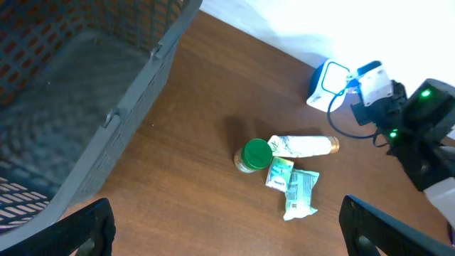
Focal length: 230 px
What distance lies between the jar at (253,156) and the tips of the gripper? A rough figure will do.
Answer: It measures 41 centimeters.
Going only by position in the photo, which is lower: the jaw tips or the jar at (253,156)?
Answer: In the photo, the jaw tips appear lower than the jar at (253,156).
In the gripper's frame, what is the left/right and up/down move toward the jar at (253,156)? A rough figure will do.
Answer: The gripper should go 5 centimeters to the right and 20 centimeters down.
